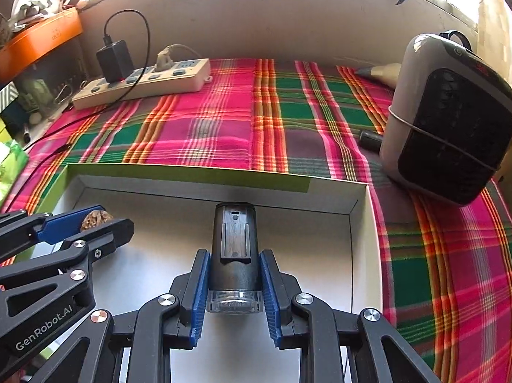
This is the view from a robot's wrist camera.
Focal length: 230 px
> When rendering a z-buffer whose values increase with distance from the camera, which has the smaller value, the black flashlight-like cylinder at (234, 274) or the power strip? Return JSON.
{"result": "the black flashlight-like cylinder"}
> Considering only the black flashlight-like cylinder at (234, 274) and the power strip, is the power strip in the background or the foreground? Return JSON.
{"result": "the background"}
